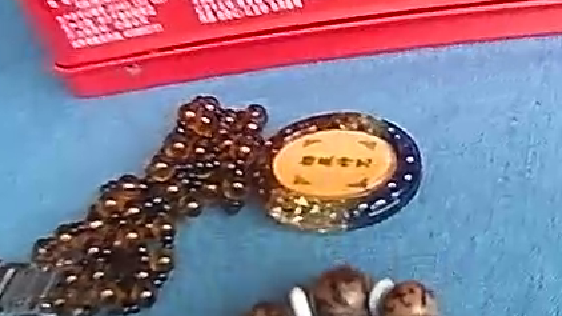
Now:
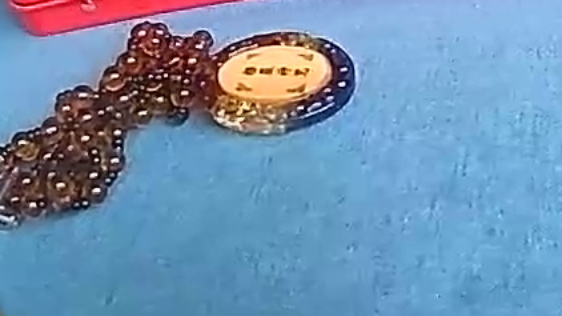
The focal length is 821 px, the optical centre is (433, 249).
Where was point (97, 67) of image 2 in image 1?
[144, 152]
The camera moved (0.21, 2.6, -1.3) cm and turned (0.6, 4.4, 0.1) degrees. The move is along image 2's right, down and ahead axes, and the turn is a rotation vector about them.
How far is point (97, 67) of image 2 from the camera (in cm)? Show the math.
Match in image 1: (144, 152)
Lens distortion: too large to triangulate
Depth by eye ≈ 22.7 cm
